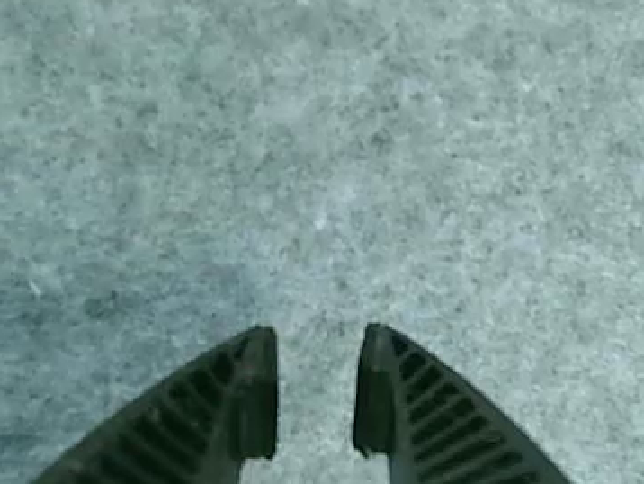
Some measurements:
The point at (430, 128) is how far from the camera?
17.0cm
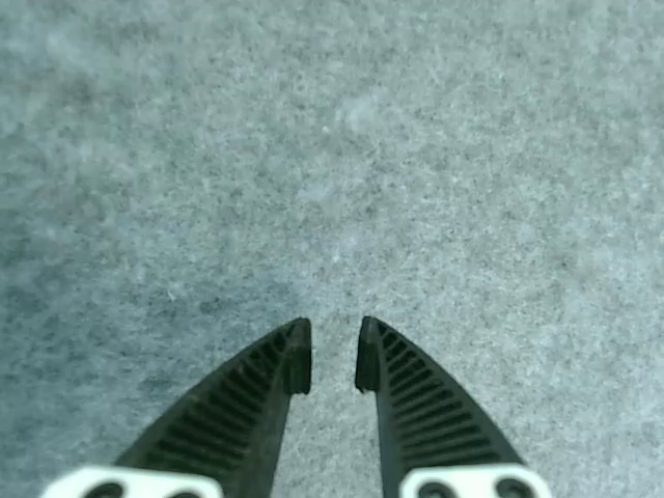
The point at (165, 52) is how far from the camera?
15.4cm
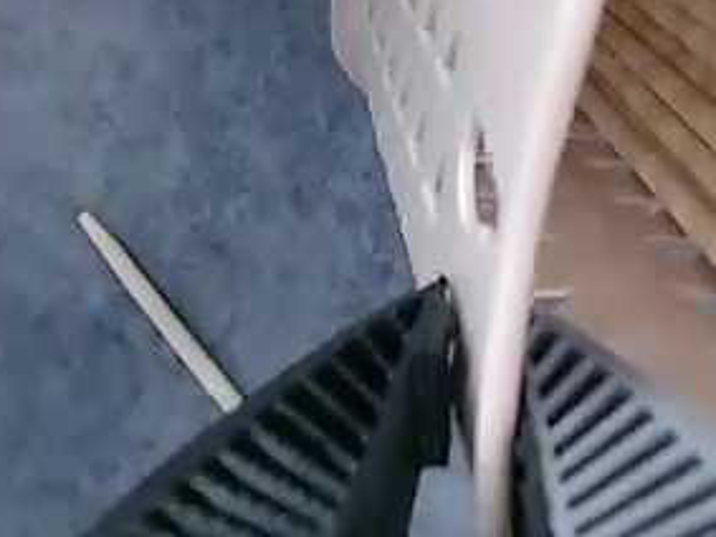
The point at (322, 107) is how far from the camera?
28.3cm
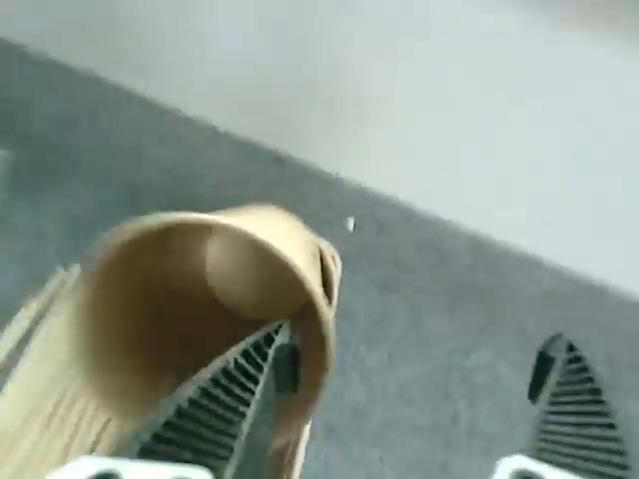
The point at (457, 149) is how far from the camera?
43.2cm
